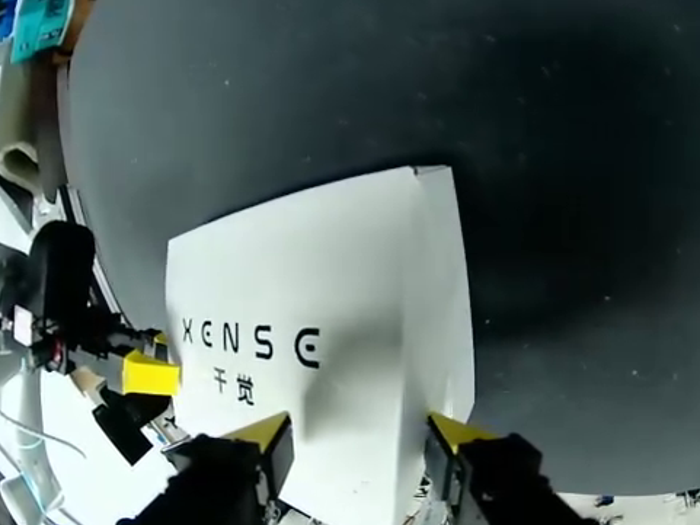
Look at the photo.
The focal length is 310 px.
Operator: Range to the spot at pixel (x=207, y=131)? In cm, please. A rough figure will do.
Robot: ~19 cm.
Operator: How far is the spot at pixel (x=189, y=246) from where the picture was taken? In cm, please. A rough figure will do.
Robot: ~19 cm.
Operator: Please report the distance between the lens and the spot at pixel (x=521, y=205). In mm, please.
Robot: ~115 mm.
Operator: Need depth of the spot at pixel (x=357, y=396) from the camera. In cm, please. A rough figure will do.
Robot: ~10 cm.
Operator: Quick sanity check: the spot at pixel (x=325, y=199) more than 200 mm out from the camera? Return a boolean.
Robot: False
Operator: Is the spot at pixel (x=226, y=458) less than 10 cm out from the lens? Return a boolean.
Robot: True
